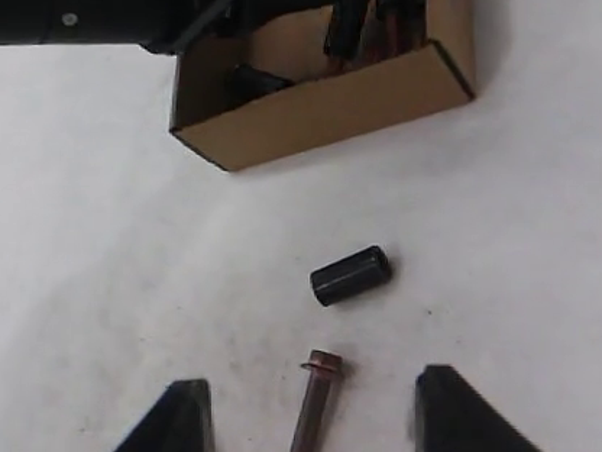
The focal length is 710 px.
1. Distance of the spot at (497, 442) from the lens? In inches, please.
Around 3.5 in.
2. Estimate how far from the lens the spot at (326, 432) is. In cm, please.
Around 31.0 cm.
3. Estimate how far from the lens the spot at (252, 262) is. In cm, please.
Around 37.3 cm.
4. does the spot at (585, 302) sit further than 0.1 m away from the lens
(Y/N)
Y.
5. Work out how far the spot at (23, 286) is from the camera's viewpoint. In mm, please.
Around 477 mm.
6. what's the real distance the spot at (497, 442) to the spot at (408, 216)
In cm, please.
Around 24.6 cm.
